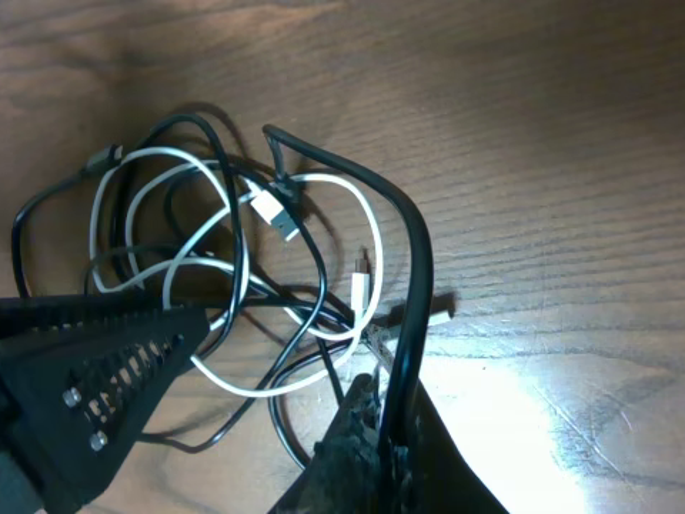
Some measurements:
Query: What depth would a depth sensor at the camera report for point (90, 76)?
Result: About 25.8 centimetres
Query: Range to point (164, 461)?
Result: About 27.6 centimetres
Query: How far into the scene is point (314, 130), counting from the camera?
Result: About 21.8 centimetres
Query: Range to point (364, 43)?
Result: About 20.5 centimetres
Query: Estimate the distance that separates point (314, 130) and point (338, 303).
Result: About 8.3 centimetres
Query: Give me the depth of point (338, 303).
Result: About 22.5 centimetres
